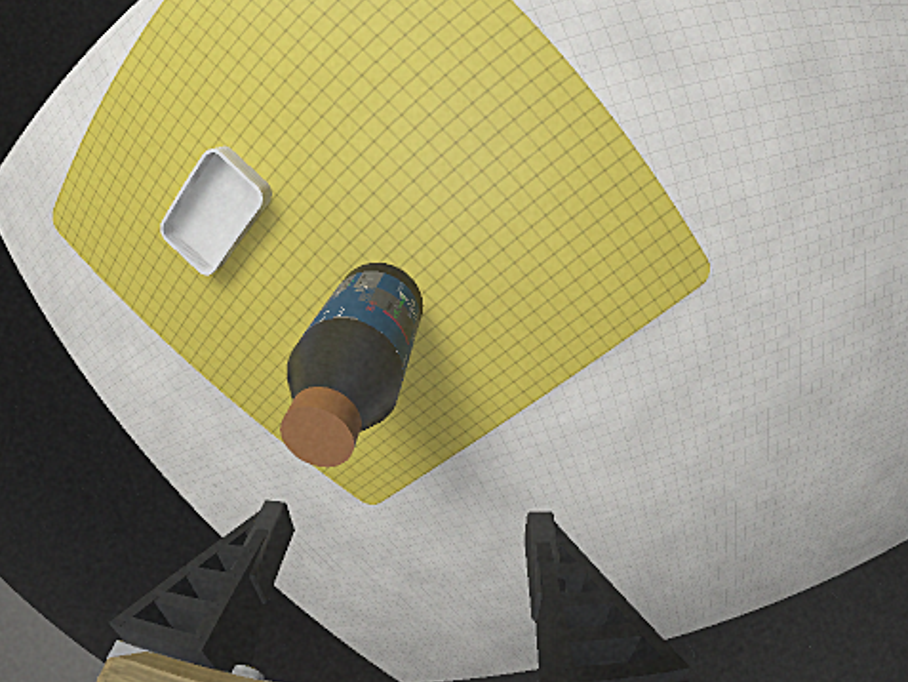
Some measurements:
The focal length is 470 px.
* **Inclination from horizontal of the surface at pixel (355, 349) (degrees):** 62
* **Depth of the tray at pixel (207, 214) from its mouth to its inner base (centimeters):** 1.1
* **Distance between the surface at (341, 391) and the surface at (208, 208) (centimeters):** 16.4
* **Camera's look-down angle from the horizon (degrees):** 61
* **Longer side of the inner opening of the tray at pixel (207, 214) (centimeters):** 6.6
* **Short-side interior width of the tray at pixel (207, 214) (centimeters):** 4.4
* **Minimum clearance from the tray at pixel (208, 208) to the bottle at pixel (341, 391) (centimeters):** 6.4
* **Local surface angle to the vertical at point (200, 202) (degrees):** 90
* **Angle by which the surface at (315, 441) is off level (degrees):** 0
